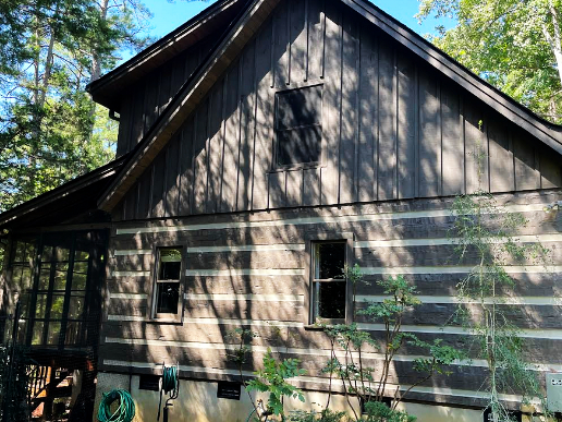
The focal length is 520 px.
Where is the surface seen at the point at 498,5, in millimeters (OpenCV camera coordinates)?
(9491, -8943, 22954)

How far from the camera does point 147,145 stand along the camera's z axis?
393 inches

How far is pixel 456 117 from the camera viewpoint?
25.8 feet

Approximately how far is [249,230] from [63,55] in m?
25.0

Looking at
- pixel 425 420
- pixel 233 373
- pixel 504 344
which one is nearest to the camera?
pixel 504 344

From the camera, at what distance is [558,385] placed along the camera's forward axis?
6.64 metres

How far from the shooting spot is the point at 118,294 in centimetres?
1031

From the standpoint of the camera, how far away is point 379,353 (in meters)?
7.77

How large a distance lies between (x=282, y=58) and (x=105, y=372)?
22.5ft

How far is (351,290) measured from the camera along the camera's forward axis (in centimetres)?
819

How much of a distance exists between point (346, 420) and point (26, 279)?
872 centimetres

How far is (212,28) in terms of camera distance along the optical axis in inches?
457

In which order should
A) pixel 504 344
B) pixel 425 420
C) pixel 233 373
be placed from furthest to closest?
1. pixel 233 373
2. pixel 425 420
3. pixel 504 344

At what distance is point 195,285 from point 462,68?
19.0 feet

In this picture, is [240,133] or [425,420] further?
[240,133]

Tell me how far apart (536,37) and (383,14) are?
56.9 ft

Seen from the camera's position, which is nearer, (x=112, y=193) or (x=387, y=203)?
(x=387, y=203)

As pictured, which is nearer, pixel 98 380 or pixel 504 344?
pixel 504 344

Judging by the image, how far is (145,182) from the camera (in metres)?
10.4

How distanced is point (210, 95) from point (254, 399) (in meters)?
5.64

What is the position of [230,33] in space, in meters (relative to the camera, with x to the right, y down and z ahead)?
(-0.93, -3.26, 9.61)

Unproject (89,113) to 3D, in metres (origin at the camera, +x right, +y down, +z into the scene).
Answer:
(-7.72, -3.91, 21.12)

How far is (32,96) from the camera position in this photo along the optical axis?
2503cm
